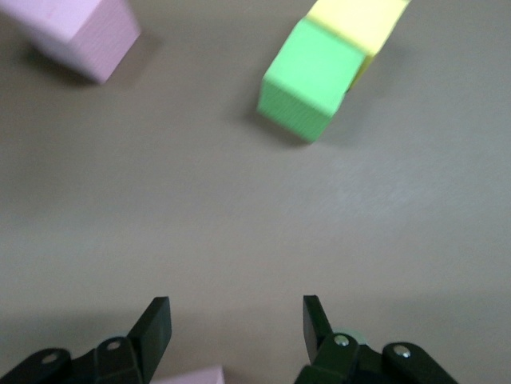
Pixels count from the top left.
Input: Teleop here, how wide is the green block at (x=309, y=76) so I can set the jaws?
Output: 6.0 centimetres
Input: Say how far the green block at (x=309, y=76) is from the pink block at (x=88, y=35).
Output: 17.4 centimetres
